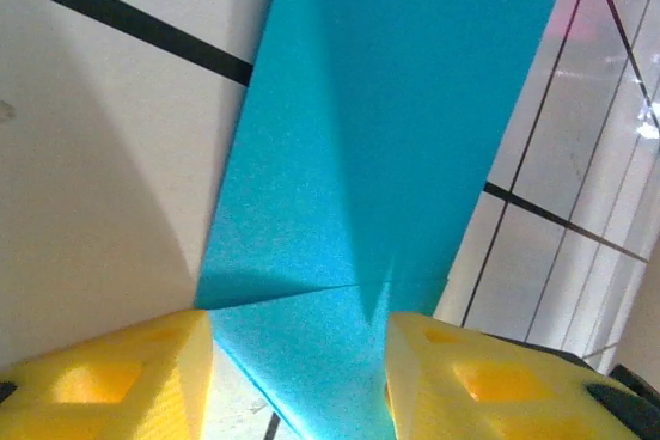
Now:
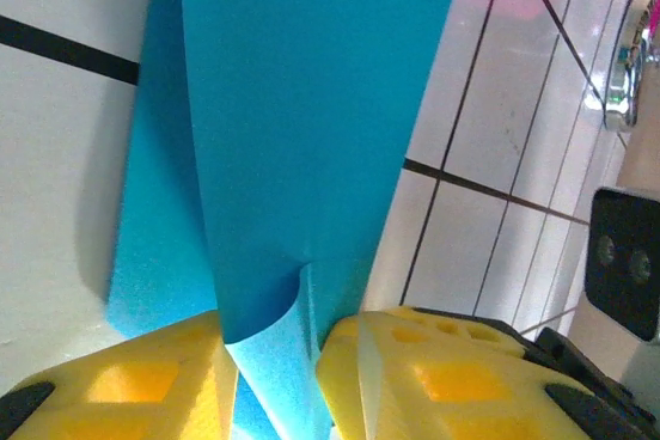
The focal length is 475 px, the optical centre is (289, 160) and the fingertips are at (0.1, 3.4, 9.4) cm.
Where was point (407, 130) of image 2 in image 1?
[490, 152]
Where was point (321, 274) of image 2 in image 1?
[396, 297]
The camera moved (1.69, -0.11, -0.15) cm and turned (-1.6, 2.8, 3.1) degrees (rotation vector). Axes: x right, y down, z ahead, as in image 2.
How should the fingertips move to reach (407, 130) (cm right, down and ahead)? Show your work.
In image 1: (490, 152)
Lens distortion: small
Corrected for the turn = (490, 152) rotated by (1.6, -2.8, -3.1) degrees = (462, 129)
Disparity in x = 462 - 407 = 55 px
Pixels from centre = 462 - 289 = 173 px
Depth = (focal length * move right - pixels from centre * move ahead) / disparity = (475 * 1.69 - 173 * (-0.15)) / 55 = (802.75 - (-25.95)) / 55 = 828.7 / 55 = 15.1 cm
Right of the camera = (x - centre x) * depth / focal length = (407 - 289) * 15.1 / 475 = 3.8 cm
Down from the camera = (y - centre y) * depth / focal length = (130 - 160) * 15.1 / 475 = -1.0 cm
Offset = (right, down, depth) - fingertips = (3.8, -1.0, 15.1) - (0.1, 3.4, 9.4) = (3.7, -4.4, 5.7) cm
Would the fingertips close on that exact spot? no
